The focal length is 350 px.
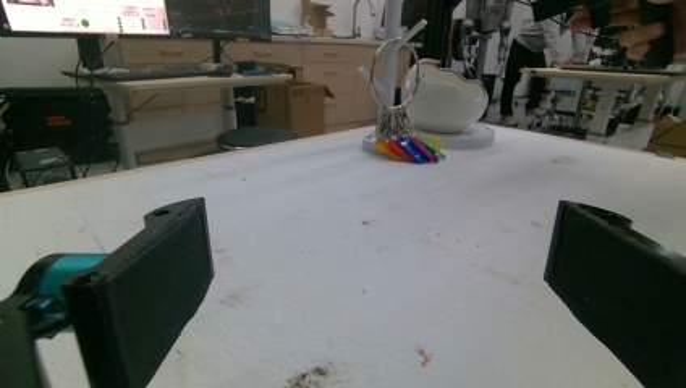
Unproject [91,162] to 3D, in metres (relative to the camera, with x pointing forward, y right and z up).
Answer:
(2.335, -1.687, 0.213)

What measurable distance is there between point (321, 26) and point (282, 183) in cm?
305.5

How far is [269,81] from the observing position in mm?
1677

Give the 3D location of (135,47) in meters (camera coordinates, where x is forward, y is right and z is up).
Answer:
(2.024, -1.209, 0.852)

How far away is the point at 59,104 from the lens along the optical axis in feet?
7.15

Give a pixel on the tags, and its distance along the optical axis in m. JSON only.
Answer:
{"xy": [413, 149], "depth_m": 0.456}

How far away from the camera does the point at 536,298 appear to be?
0.677 feet

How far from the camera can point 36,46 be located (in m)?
2.31

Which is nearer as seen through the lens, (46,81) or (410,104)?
(410,104)

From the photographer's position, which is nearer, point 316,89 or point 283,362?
point 283,362

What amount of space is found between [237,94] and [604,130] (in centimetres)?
217.8

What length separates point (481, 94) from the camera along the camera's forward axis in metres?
0.57

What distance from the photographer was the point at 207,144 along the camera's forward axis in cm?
213.2

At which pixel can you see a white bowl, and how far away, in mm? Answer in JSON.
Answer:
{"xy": [444, 97], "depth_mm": 508}

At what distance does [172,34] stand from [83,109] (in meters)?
1.09

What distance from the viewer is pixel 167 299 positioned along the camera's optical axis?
6.7 centimetres

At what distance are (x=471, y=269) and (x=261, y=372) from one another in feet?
0.48

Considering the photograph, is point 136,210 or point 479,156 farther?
point 479,156

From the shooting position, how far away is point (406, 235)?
27.4 cm
